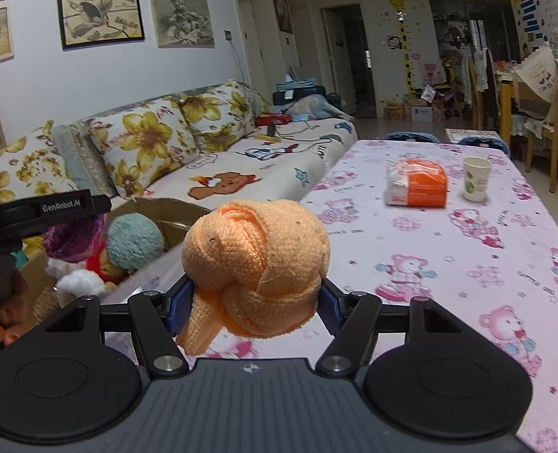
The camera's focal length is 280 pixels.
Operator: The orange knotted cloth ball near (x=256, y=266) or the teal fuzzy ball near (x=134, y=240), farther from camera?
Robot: the teal fuzzy ball
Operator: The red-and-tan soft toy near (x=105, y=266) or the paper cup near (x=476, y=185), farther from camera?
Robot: the paper cup
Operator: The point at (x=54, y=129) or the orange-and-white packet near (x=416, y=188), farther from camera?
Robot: the point at (x=54, y=129)
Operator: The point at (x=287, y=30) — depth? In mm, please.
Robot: about 2623 mm
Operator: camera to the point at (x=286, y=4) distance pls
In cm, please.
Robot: about 257.2 cm
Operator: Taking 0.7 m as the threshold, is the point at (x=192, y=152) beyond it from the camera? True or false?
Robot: true
